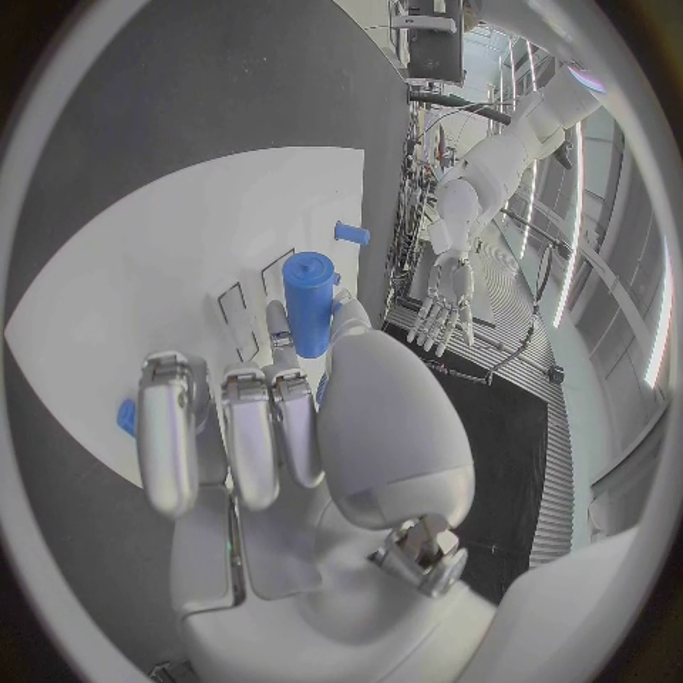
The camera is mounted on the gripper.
Q: How far away from the viewer does point (x=234, y=268) sit (inches)? Just the number.
A: 5.0
Q: Where in the image do you see a small blue peg, and how far from the camera (in inches)?
A: (x=352, y=232), 8.8 in
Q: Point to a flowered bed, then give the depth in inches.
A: Not in frame
